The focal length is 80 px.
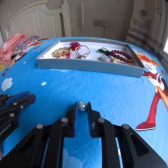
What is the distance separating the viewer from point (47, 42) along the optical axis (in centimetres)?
36.3

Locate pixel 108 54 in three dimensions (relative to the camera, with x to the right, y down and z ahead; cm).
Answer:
(8.0, -9.3, 23.5)

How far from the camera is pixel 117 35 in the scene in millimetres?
725

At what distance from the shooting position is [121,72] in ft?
0.563

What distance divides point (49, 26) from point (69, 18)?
29.5cm

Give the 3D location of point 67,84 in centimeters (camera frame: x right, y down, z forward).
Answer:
(-3.5, 0.2, 16.4)

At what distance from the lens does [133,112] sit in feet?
0.381

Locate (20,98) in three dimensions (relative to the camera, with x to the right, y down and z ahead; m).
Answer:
(-0.107, 0.023, 0.101)

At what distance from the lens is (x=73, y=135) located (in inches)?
2.44

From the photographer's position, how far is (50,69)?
0.201m

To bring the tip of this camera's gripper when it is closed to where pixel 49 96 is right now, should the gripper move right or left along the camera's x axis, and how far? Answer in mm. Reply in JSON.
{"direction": "left", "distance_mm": 65}

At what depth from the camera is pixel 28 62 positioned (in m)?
0.246

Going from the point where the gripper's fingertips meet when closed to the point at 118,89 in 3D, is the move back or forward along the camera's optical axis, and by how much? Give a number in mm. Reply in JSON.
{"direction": "forward", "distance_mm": 23}

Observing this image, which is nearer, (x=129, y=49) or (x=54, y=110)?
(x=54, y=110)

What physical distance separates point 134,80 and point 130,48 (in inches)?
5.86

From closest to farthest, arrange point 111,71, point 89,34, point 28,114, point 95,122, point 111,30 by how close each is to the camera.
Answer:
point 95,122 < point 28,114 < point 111,71 < point 111,30 < point 89,34

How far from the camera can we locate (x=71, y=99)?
0.459 ft

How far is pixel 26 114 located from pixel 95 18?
0.962 metres

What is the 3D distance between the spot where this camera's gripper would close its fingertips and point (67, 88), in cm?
5.2

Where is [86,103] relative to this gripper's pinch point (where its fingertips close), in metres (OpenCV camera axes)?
(0.006, -0.006, 0.006)

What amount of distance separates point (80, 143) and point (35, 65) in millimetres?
251

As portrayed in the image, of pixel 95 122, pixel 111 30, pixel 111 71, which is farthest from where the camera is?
pixel 111 30

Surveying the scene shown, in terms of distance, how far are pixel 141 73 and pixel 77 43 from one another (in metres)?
0.234

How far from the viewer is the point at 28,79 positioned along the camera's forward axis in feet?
0.593

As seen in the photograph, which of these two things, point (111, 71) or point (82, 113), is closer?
point (82, 113)

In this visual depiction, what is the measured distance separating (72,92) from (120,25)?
91.0 cm

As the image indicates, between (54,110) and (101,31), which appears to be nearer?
(54,110)
